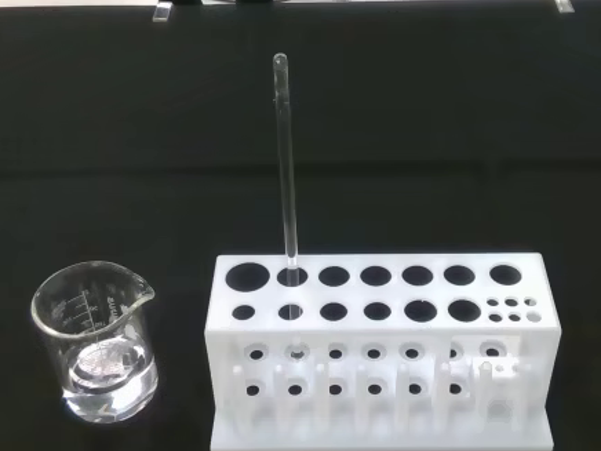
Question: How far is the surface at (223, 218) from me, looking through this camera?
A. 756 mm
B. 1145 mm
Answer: A. 756 mm

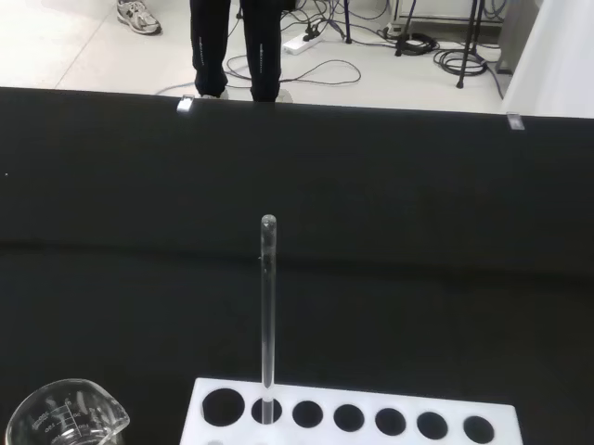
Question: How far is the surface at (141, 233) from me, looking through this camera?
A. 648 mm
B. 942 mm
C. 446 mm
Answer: A. 648 mm

